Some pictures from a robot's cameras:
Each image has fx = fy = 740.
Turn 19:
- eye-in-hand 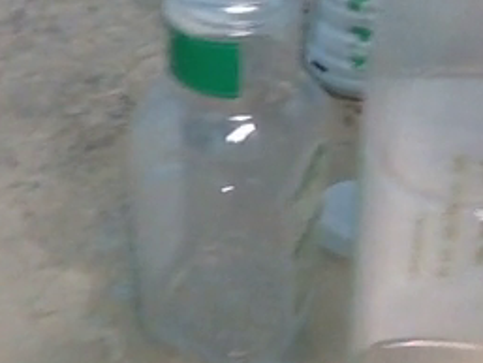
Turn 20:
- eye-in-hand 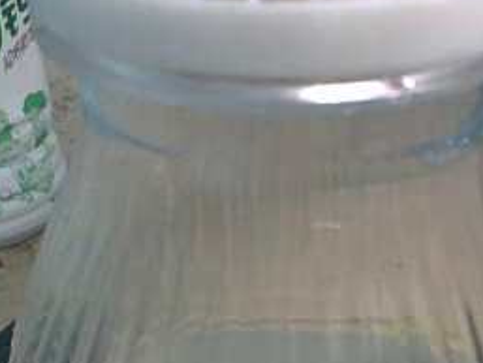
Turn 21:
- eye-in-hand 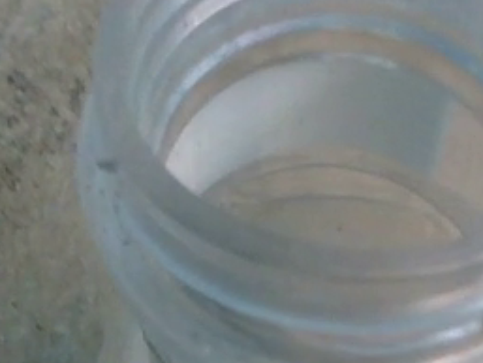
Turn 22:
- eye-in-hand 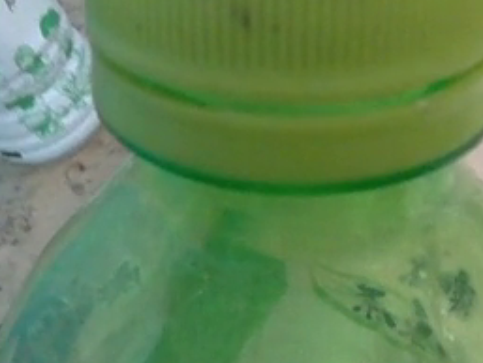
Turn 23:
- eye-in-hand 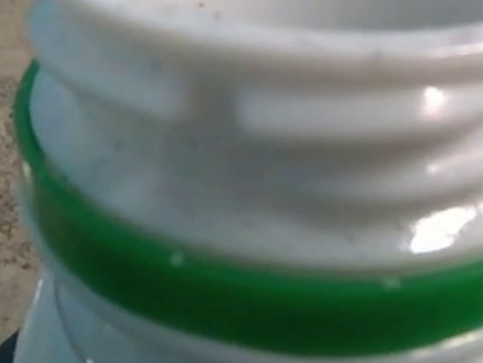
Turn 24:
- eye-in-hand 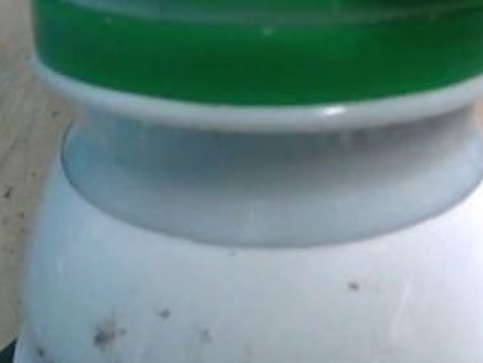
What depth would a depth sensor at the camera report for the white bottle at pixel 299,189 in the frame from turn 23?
5.2 centimetres
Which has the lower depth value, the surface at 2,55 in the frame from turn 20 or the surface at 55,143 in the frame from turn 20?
The surface at 2,55 in the frame from turn 20
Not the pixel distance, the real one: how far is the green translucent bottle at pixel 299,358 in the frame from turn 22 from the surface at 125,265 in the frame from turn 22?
1.8 centimetres
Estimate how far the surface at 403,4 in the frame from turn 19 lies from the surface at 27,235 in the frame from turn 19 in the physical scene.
23.8 centimetres
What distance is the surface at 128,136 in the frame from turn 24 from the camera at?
5.1 centimetres
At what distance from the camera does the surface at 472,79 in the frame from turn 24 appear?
4.9 centimetres
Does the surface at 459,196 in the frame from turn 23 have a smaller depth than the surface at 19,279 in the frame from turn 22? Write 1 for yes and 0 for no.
1
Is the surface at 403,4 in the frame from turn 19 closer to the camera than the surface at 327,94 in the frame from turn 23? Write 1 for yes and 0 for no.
0
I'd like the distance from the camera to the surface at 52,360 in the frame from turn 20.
7.4 centimetres
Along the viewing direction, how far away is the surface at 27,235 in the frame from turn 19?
32.8 centimetres
